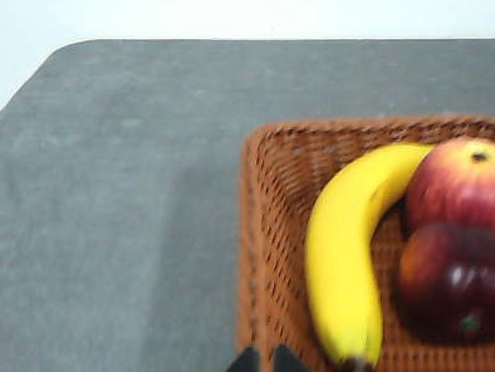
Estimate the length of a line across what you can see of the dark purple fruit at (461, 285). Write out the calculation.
Physical size ≈ 6.1 cm
Edges: (457, 343), (466, 227)
Size in pixels = √((466 − 457)² + (343 − 227)²) = 116 px
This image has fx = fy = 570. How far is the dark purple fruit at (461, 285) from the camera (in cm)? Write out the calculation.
Distance = focal length × physical size ÷ size in pixels = 570 × 6.1 ÷ 116 = 30.0 cm
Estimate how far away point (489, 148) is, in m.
0.343
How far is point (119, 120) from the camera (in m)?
0.544
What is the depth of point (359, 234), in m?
0.326
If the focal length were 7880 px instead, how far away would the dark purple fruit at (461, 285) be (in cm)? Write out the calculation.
Distance = focal length × physical size ÷ size in pixels = 7880 × 6.1 ÷ 116 = 414.4 cm
